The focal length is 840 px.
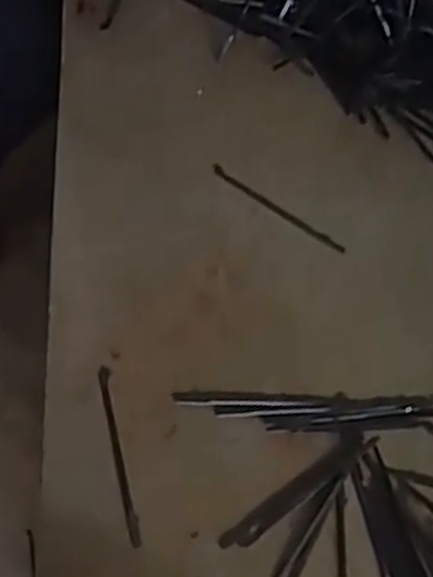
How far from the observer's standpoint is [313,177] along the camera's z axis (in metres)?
0.643

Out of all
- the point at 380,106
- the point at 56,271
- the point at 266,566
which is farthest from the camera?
the point at 380,106

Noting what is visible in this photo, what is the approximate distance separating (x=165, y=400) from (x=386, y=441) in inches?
5.52

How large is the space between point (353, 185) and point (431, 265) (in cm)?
8.3

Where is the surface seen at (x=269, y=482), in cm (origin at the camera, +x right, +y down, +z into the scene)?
(3.2, 11.6, 50.6)

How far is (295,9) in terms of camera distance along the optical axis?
69.4cm

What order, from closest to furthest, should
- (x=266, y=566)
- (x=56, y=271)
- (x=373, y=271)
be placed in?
1. (x=266, y=566)
2. (x=56, y=271)
3. (x=373, y=271)

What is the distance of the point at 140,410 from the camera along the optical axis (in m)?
0.514

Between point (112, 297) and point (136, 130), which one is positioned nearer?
point (112, 297)

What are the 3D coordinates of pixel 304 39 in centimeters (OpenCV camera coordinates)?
(7.1, -20.3, 69.9)

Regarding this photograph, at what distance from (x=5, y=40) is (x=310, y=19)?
0.902 ft

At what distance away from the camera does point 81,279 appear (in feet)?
1.787

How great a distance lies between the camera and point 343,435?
530 mm

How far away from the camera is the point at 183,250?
57.3cm

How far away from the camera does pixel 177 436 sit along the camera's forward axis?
1.679ft

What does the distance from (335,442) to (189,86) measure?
30.4cm

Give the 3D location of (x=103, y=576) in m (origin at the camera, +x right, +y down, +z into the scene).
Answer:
(-0.063, 0.160, 0.461)

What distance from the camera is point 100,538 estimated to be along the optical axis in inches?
18.48

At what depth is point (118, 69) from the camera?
0.665 metres

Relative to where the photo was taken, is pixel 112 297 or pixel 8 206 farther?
pixel 8 206

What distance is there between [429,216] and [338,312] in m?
0.119

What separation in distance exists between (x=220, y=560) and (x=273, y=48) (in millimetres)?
415

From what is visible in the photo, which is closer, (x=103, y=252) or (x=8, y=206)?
(x=103, y=252)
